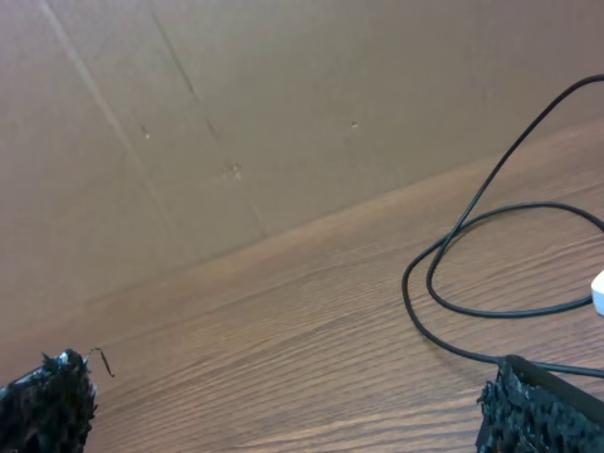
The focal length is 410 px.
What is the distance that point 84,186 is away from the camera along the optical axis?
0.66 m

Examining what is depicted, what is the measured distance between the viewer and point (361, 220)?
579 millimetres

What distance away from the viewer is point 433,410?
282mm

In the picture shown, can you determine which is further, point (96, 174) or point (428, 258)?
point (96, 174)

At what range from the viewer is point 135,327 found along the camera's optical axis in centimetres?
58.7

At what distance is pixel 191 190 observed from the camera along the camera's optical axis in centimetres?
64.7

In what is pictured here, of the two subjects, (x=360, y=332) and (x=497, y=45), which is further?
(x=497, y=45)

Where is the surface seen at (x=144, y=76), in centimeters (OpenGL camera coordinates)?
(-22.6, 21.6, -57.9)

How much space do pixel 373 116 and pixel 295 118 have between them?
111 mm

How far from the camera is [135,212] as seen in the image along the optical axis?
2.203 feet

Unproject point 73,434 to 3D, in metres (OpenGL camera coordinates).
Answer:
(-0.048, -0.044, -0.084)

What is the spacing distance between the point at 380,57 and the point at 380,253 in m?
0.27

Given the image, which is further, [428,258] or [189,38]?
[189,38]

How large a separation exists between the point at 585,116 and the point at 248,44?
18.51 inches

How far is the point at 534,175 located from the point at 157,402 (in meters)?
0.50

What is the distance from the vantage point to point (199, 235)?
0.68m

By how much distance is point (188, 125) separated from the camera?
60.4 cm
